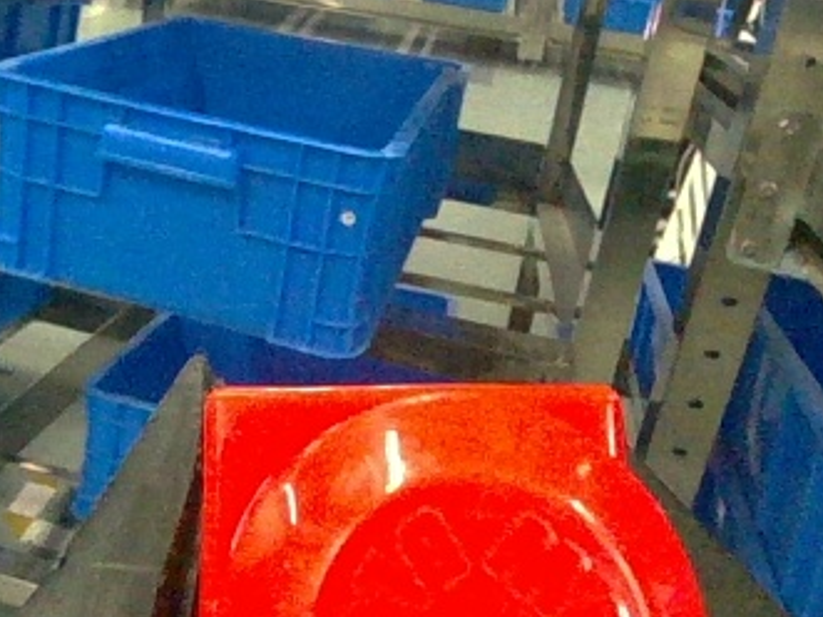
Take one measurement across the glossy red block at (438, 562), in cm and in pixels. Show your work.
Physical size ≈ 3.3 cm
Endpoints: (202, 562), (692, 562)
Size in the image = 692 - 202 = 490 px
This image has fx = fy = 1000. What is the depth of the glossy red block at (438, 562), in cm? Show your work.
Depth = focal length × physical size / size in the image = 1000 × 3.3 / 490 = 6.7 cm
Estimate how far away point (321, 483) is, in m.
0.069
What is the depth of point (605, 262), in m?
0.797
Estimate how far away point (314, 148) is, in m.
0.706
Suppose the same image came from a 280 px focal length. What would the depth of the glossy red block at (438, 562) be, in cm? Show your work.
Depth = focal length × physical size / size in the image = 280 × 3.3 / 490 = 1.9 cm
